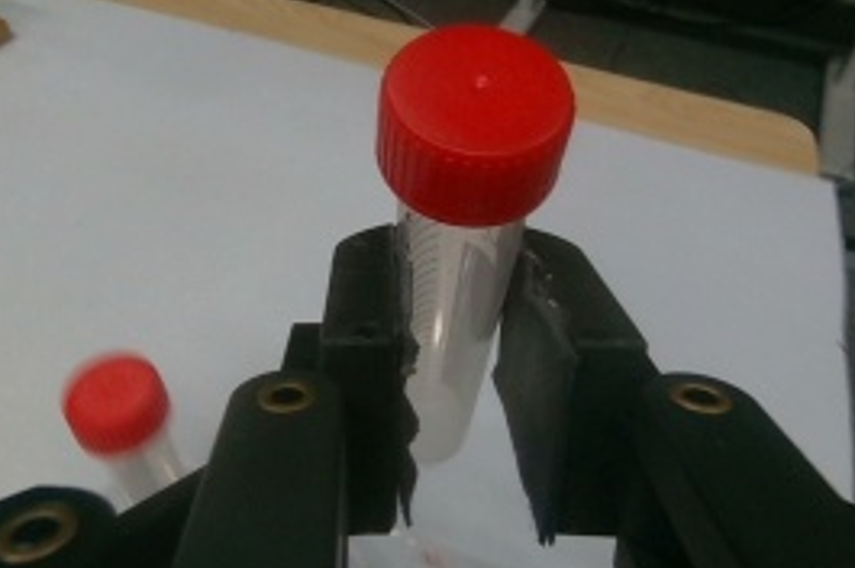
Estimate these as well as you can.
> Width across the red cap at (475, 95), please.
around 16 mm
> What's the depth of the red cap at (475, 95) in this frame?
around 59 mm
